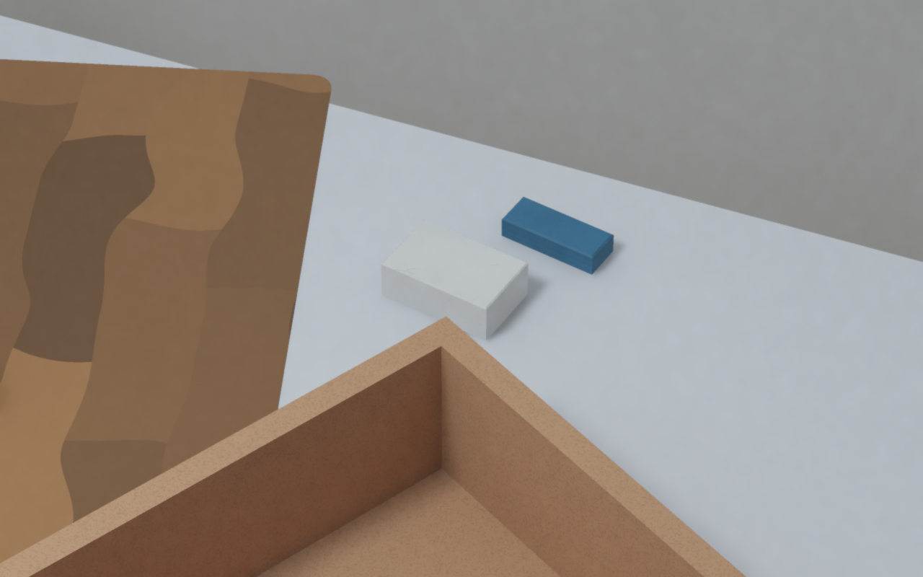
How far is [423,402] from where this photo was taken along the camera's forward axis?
1.258 metres

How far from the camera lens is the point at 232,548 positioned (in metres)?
1.228

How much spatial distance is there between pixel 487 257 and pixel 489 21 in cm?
36.8

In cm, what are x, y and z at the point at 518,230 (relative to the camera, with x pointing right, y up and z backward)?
(2.6, 2.6, -139.4)

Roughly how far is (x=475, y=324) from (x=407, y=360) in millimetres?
116

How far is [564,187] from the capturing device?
142.8 centimetres

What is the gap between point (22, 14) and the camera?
1847 mm

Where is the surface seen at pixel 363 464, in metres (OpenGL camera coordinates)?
(-0.040, -0.071, -1.255)

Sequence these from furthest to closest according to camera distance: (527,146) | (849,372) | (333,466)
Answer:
(527,146) → (849,372) → (333,466)

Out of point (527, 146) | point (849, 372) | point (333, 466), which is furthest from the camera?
point (527, 146)

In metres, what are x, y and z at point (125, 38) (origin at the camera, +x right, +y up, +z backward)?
(-0.199, 0.148, -1.826)

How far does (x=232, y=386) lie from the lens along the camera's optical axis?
133.3 cm

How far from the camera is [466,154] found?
144.5 cm

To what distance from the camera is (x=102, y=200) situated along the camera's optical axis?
142.1cm

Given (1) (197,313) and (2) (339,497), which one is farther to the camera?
(1) (197,313)

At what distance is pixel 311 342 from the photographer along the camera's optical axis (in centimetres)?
135.3

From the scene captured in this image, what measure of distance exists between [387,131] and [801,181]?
1.066 ft

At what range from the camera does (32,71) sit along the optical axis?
148.8 cm

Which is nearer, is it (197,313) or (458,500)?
(458,500)

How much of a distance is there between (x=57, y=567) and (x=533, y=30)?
0.621 meters

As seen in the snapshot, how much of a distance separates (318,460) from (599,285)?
0.202 meters

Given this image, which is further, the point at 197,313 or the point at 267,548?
the point at 197,313

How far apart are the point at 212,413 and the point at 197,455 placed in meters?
0.122
